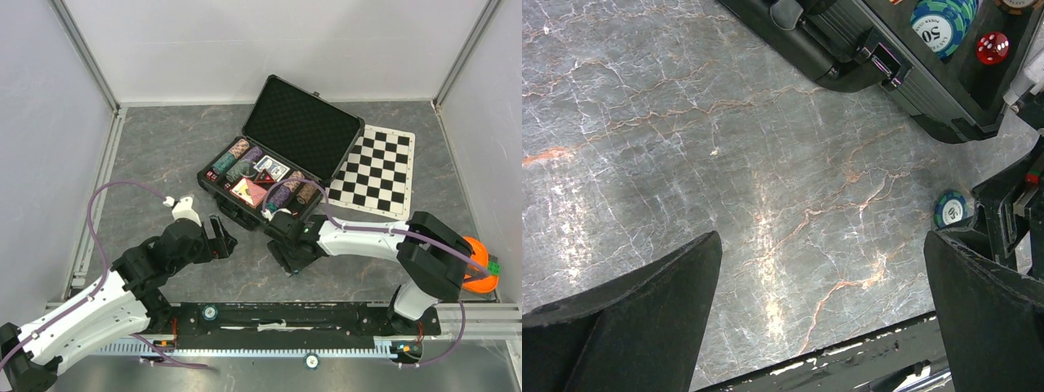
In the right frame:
- Is the small red die at <991, 46> more than 0.97 centimetres wide, edge to edge? Format: JSON
- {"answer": true}
